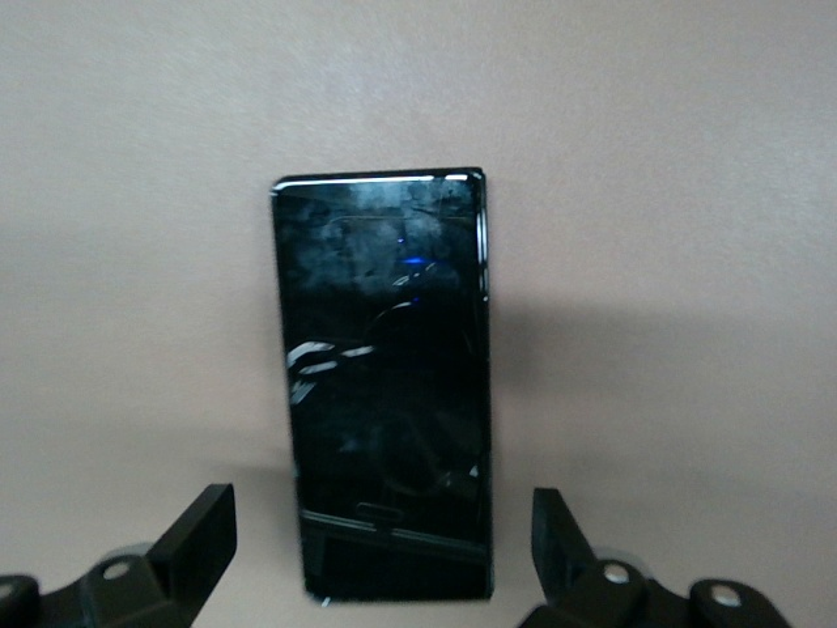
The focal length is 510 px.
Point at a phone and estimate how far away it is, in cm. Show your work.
Pixel: (383, 380)
Opposite edges: (377, 171), (397, 601)
Size in pixels = √((397 - 377)² + (601 - 171)²) = 430 px
Actual size ≈ 15.3 cm
Depth = focal length × actual size / size in pixels = 510 × 15.3 / 430 = 18.1 cm
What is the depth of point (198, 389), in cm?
18.7
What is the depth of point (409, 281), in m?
0.167
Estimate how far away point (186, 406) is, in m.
0.188
